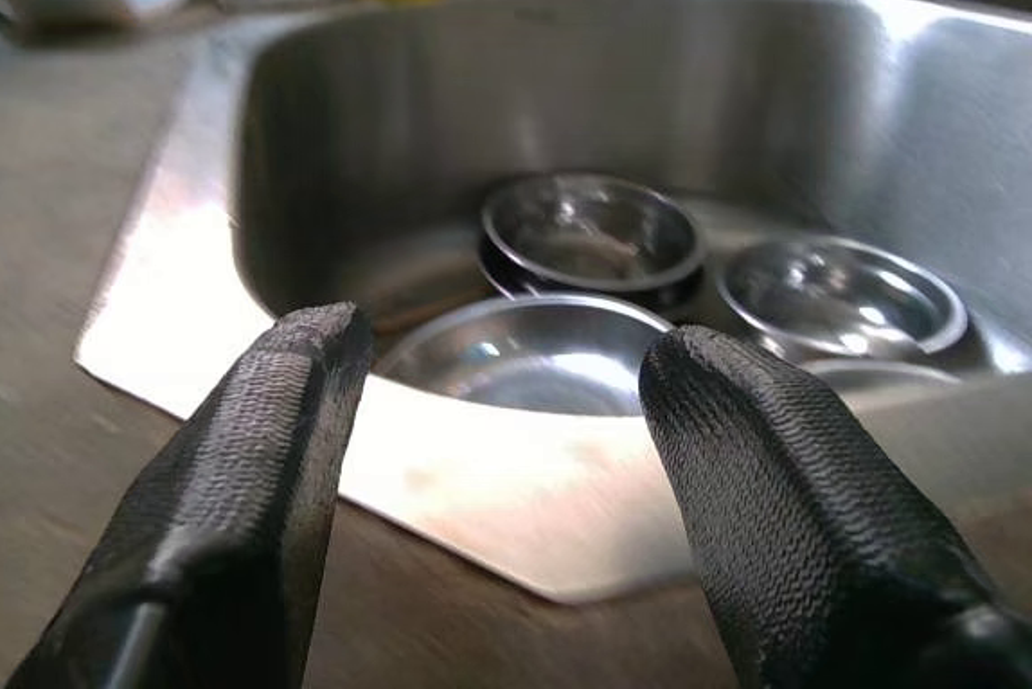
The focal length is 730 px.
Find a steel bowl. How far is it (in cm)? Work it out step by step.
Pixel: (813, 294)
Opposite edges: (727, 301), (955, 293)
Span in pixels = sqrt((955 - 727)^2 + (301 - 293)^2) = 228 px
Real span: about 14.2 cm
Distance = focal length * real span / span in pixels = 730 * 14.2 / 228 = 45.5 cm
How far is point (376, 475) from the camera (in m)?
0.112
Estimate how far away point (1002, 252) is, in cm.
44.3
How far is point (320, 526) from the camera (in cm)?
8.3
